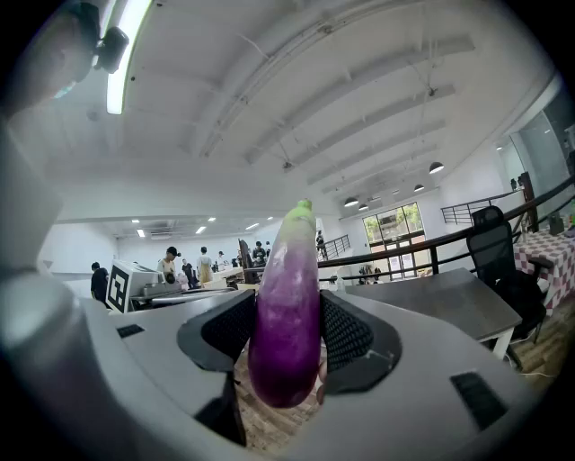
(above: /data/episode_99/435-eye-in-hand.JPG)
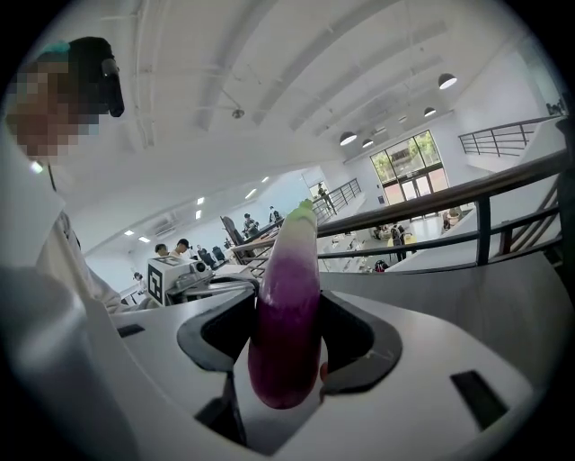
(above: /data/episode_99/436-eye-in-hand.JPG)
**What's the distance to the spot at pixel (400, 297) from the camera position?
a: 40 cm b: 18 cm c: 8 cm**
a

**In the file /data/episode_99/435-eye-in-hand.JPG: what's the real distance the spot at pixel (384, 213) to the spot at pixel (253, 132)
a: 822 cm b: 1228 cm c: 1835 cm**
a

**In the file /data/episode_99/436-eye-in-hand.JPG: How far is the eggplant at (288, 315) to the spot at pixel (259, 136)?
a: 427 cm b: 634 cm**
a

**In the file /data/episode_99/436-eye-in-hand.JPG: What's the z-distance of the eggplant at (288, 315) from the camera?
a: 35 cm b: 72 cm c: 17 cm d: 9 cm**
d

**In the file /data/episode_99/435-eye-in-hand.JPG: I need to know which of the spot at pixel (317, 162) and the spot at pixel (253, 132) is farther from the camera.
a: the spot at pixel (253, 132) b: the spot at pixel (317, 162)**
b

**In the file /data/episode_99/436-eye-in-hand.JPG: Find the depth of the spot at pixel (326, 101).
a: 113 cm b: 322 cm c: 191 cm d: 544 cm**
b

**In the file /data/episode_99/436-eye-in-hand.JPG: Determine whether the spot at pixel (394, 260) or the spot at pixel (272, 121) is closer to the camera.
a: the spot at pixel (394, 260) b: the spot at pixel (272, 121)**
b

